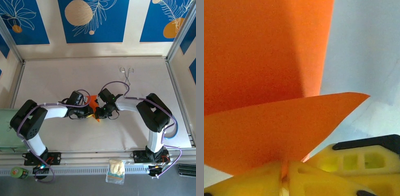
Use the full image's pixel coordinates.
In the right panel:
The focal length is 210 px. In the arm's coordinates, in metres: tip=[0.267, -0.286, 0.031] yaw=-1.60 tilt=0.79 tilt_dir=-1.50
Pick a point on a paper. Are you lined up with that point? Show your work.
Paper: pixel (228, 47)
Where the gripper would land, going straight down: (264, 157)
Offset right in the image ≈ -0.014 m
Offset up in the image ≈ 0.056 m
Image right, in the arm's axes = (cos(yaw), sin(yaw)) = (cos(-1.60), sin(-1.60)) = (-0.029, -1.000)
Image up, in the arm's axes = (-sin(yaw), cos(yaw)) = (1.000, -0.029)
Move = offset right · image right + offset up · image up = -0.014 · (-0.029, -1.000) + 0.056 · (1.000, -0.029) = (0.056, 0.012) m
Goal = tip + move = (0.267, -0.286) + (0.056, 0.012) = (0.323, -0.274) m
Length of the move = √(0.056² + 0.012²) = 0.057 m
Lined up (within 0.02 m)? 0.057 ≥ 0.02, so no
